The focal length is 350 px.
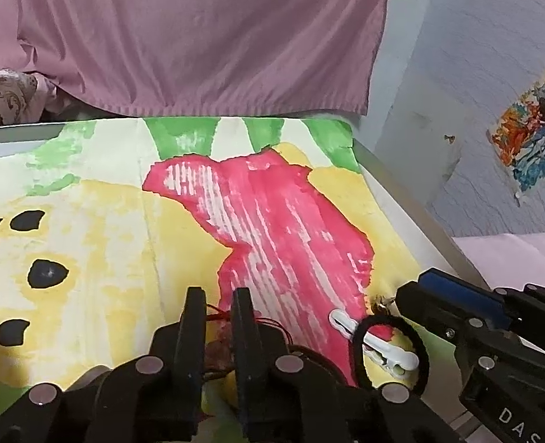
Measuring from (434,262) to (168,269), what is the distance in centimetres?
18.0

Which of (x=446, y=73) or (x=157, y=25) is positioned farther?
(x=446, y=73)

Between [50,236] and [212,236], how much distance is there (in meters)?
0.10

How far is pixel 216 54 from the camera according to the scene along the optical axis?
105.3cm

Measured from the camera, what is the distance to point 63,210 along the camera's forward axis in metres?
0.18

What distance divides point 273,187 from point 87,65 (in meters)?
1.07

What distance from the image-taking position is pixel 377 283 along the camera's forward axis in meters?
0.22

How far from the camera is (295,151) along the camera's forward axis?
279 millimetres

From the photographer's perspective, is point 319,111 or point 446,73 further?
point 319,111

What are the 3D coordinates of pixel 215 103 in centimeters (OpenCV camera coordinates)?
(-19.7, -42.6, 118.0)

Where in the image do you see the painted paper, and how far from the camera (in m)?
[89,224], 0.184 m

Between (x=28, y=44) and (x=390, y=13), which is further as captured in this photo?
(x=390, y=13)

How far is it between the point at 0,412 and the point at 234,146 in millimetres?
231

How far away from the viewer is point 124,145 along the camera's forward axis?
0.23 m

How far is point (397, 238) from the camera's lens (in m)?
0.26

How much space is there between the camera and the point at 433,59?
1.17 metres

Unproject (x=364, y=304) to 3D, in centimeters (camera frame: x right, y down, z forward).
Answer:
(5.7, 5.0, 19.9)

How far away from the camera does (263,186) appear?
253 millimetres
